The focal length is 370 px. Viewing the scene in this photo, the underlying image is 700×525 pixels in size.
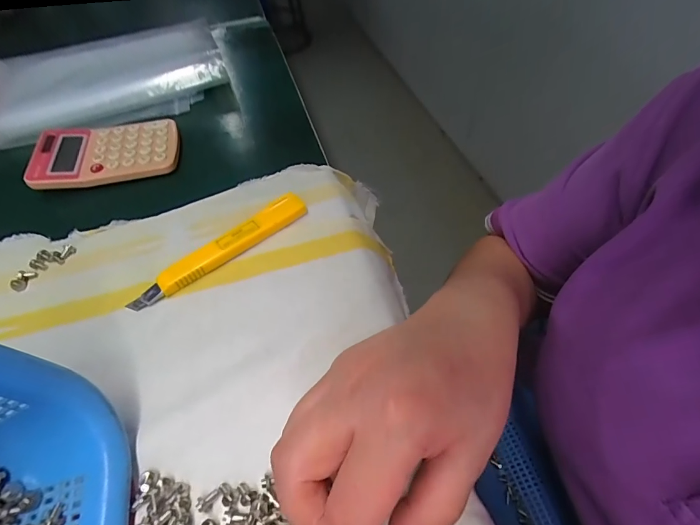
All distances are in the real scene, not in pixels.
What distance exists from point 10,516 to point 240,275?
158mm

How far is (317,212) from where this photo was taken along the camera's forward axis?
279 millimetres

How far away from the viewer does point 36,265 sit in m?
0.264

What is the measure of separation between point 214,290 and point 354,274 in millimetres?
93

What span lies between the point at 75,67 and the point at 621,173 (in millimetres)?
521

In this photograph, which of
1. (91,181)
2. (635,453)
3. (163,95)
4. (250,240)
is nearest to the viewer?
(635,453)

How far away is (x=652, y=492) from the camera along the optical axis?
17.6 centimetres

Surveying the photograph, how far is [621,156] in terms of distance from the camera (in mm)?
216

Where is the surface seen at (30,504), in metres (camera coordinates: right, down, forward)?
(-0.147, 0.111, 0.168)

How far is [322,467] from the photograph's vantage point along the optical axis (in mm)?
141

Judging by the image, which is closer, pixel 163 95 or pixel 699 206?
pixel 699 206

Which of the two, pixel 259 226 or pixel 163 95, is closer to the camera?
pixel 259 226

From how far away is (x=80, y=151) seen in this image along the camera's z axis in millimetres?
327

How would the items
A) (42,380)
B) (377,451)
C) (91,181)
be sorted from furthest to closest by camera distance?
(91,181) → (42,380) → (377,451)

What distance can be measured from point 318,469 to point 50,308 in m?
0.219

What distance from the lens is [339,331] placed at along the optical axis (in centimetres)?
21.7

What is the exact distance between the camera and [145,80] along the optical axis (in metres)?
0.396

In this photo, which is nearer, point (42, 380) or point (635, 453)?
point (42, 380)

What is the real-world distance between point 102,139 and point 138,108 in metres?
0.069

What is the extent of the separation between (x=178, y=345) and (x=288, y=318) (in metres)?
0.067

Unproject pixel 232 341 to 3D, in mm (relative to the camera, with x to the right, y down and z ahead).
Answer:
(-70, 47, 220)

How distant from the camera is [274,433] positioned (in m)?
0.191

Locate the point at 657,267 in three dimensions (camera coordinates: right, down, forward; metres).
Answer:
(0.158, 0.002, 0.188)
